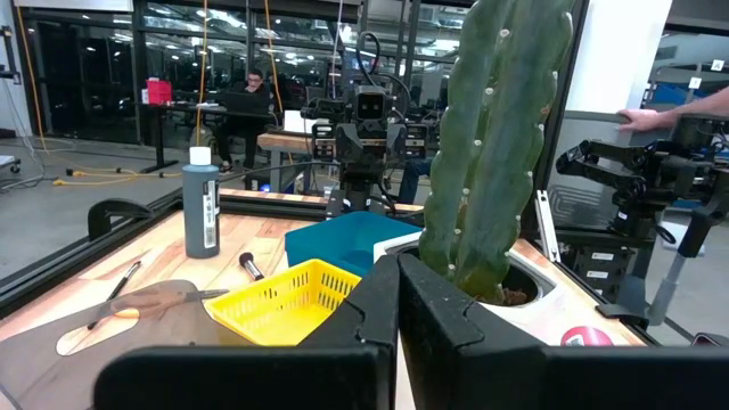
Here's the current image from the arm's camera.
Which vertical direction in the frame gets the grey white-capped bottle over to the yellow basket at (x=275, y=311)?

Down

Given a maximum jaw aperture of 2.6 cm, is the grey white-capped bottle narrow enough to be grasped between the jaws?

No

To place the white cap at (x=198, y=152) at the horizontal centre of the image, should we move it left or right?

Right

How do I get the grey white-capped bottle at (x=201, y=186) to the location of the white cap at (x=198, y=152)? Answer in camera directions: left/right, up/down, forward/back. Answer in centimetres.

0.3 cm left, 4.9 cm up, 0.0 cm back

